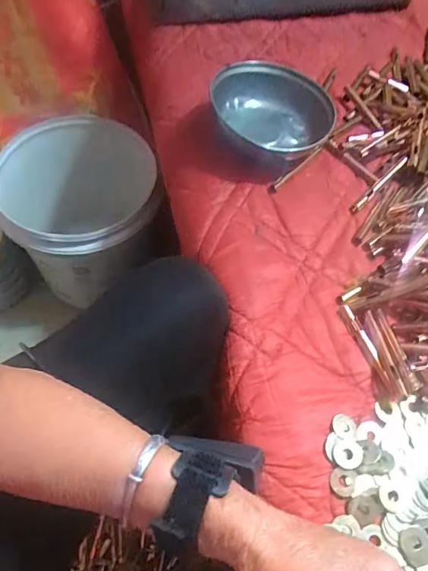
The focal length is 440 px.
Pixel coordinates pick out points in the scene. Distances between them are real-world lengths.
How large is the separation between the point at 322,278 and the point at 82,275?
1.522ft

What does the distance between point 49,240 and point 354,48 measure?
1.701ft

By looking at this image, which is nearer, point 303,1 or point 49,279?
point 303,1

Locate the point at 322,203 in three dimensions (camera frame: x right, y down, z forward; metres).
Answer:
(0.118, -0.089, 0.478)

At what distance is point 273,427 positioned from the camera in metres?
0.36

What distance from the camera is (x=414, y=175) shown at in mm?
491

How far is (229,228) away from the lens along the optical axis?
1.462 feet

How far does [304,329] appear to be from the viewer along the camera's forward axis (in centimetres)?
41.0

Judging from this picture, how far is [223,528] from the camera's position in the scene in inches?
9.75

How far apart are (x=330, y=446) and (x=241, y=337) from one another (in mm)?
115

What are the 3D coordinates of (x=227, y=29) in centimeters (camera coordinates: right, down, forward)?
(1.7, -33.4, 57.7)

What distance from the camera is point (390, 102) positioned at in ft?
1.83

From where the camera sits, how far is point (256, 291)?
0.42m

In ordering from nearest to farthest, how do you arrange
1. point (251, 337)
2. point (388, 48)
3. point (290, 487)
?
point (290, 487), point (251, 337), point (388, 48)

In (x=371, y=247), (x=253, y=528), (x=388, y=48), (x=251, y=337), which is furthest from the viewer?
(x=388, y=48)

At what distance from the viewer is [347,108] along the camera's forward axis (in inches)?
21.74

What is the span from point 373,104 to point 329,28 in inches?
5.35

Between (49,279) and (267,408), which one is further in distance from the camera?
(49,279)

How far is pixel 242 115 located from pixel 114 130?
401 mm

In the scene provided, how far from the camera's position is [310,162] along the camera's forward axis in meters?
0.50

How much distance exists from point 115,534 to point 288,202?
52.4cm

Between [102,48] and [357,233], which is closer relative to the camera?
[357,233]

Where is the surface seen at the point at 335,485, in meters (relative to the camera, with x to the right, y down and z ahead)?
(0.094, 0.155, 0.342)
